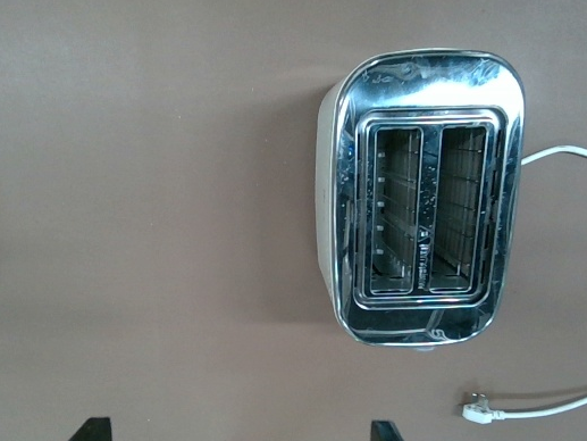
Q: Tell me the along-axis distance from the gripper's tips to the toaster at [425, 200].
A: About 206 mm
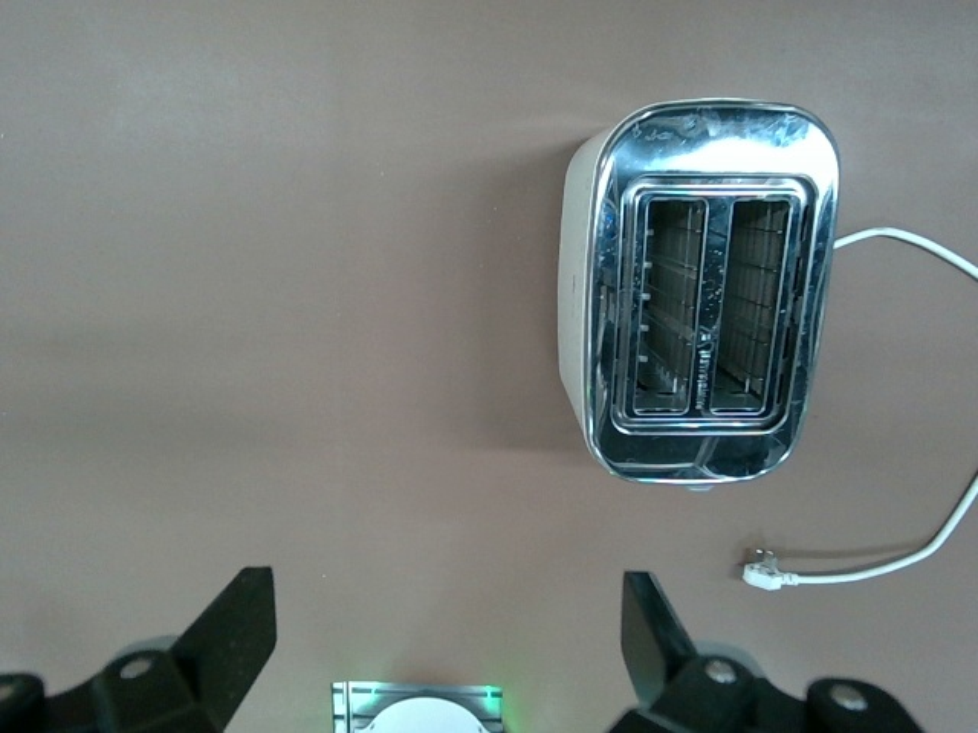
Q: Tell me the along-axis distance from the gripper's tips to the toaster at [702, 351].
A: About 222 mm
